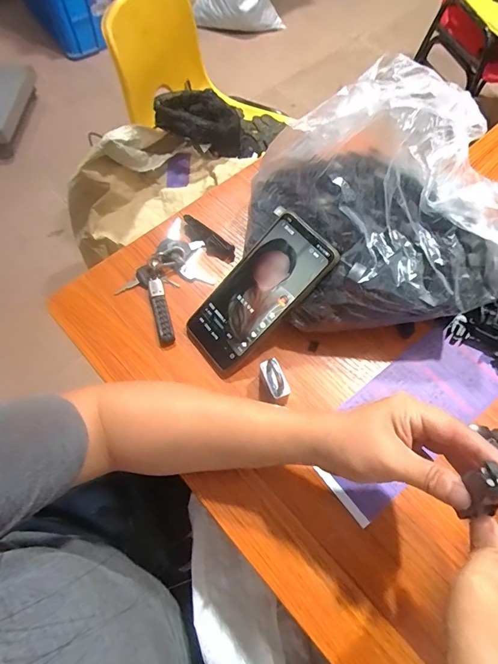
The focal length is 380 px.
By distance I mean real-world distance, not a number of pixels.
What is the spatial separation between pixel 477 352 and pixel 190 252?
351mm

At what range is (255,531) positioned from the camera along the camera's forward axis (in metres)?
0.341

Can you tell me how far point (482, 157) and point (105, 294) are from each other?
1.828ft

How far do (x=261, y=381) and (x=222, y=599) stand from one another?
24.3cm

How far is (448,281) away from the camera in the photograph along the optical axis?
368 mm

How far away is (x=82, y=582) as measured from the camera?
0.268 metres

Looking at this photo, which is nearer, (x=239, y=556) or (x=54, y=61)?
(x=239, y=556)

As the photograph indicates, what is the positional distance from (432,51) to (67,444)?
5.361 ft

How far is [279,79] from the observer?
1.674m

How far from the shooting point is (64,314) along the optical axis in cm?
44.5

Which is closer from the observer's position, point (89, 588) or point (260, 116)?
point (89, 588)

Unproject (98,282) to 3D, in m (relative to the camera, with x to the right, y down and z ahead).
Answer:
(-0.177, -0.058, 0.453)

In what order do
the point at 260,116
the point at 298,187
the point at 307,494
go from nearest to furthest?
the point at 307,494 < the point at 298,187 < the point at 260,116

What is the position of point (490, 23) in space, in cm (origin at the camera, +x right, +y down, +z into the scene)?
(68.0, -87.0, 108.2)

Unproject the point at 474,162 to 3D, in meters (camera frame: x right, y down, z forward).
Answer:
(0.323, -0.243, 0.550)

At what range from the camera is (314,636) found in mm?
319

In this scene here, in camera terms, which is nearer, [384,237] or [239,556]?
[384,237]

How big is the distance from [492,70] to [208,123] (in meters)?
0.908

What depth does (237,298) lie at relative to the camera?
402mm

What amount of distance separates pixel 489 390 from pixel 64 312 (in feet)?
1.556

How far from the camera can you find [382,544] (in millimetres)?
339

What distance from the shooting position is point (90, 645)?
0.791 ft

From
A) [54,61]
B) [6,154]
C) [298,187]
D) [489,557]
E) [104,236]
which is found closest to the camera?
[489,557]
